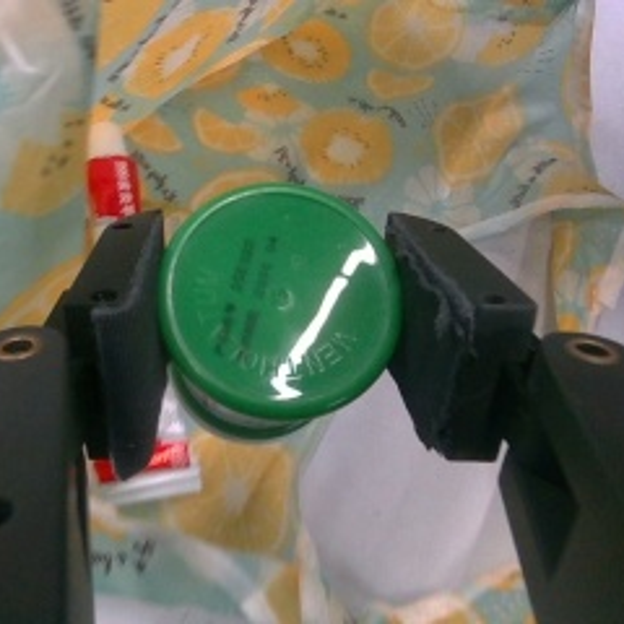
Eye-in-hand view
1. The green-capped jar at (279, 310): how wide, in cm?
Something like 4.4 centimetres.
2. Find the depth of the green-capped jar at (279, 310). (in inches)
Roughly 3.9 inches from the viewpoint.
